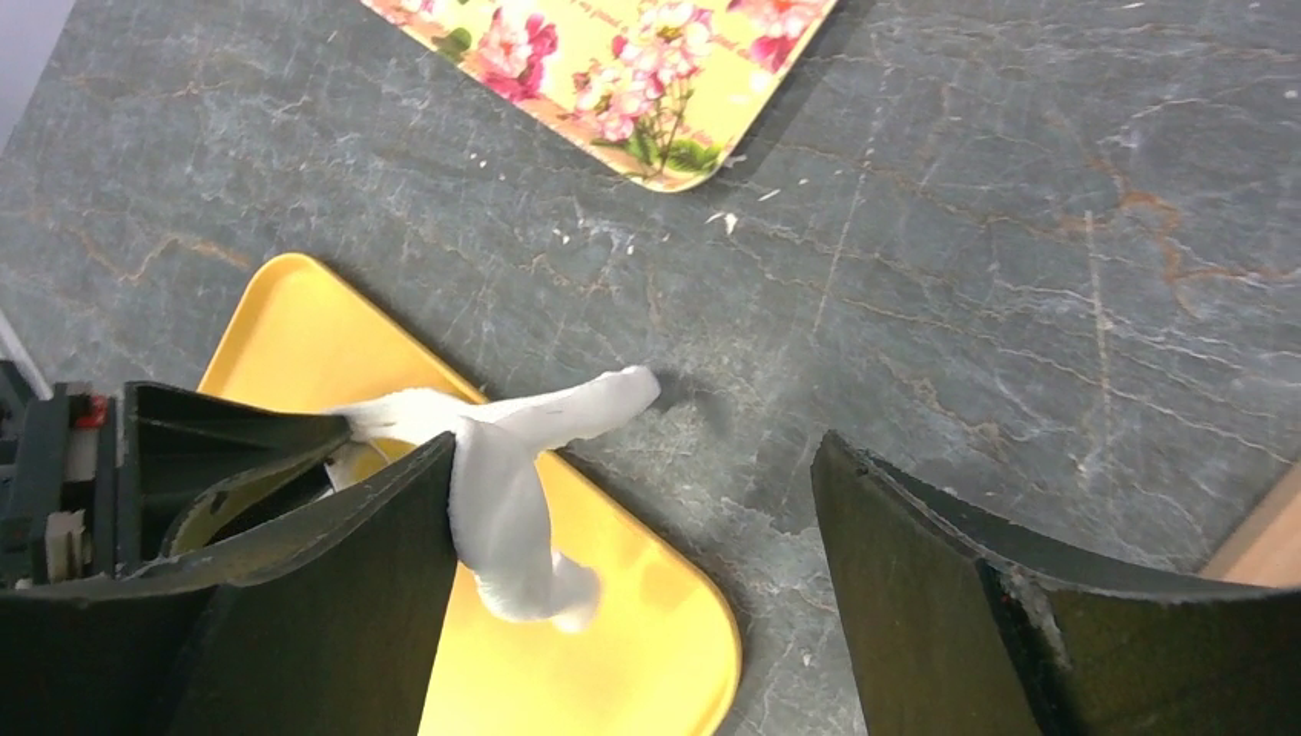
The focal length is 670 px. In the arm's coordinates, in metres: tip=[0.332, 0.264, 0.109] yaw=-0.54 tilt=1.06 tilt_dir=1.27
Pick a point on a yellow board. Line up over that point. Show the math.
Yellow board: pixel (629, 678)
Spot straight below the gripper: (749, 448)
Gap right in the image ≈ -0.048 m
Gap up in the image ≈ -0.087 m
Image right, in the arm's axes = (cos(yaw), sin(yaw)) = (cos(-0.54), sin(-0.54)) = (0.858, -0.514)
Image up, in the arm's axes = (-sin(yaw), cos(yaw)) = (0.514, 0.858)
Move = gap right * image right + gap up * image up = -0.048 * (0.858, -0.514) + (-0.087) * (0.514, 0.858) = (-0.086, -0.050) m
Goal = tip + move = (0.332, 0.264) + (-0.086, -0.050) = (0.246, 0.214) m
Length of the move = sqrt((-0.086)^2 + (-0.050)^2) = 0.099 m
Already lined up (within 0.02 m)? 0.099 >= 0.02, so no
